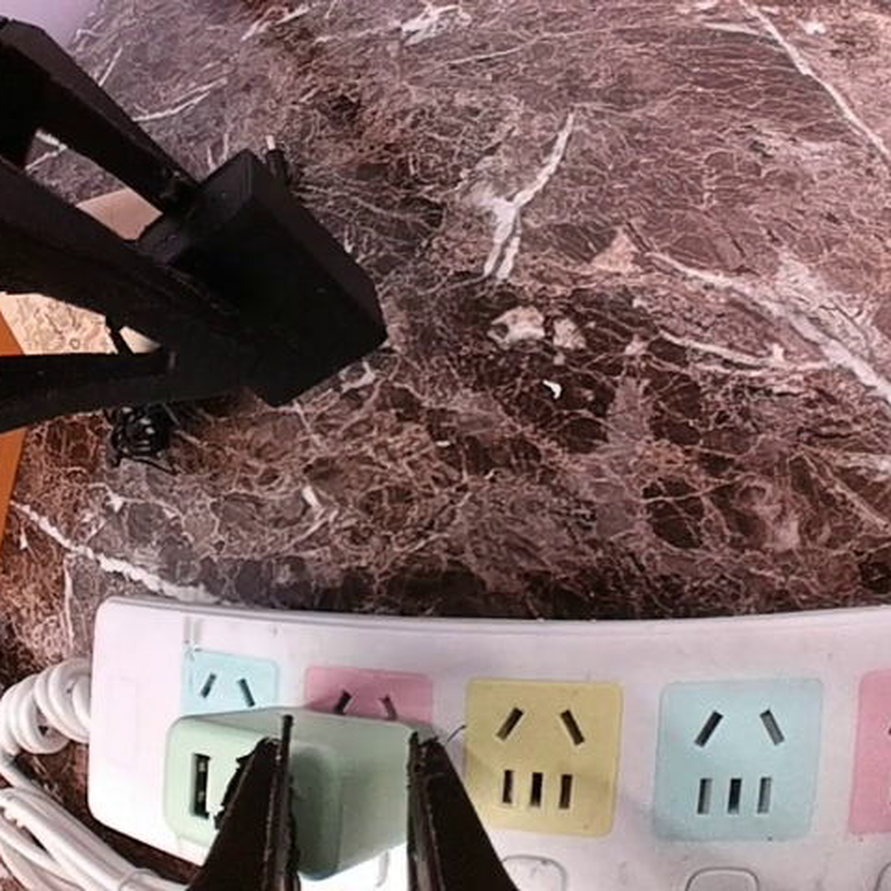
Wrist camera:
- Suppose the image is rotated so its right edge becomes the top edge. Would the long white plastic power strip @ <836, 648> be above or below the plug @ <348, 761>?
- Above.
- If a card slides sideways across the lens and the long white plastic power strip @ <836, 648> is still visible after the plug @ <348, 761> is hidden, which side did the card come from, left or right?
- Left.
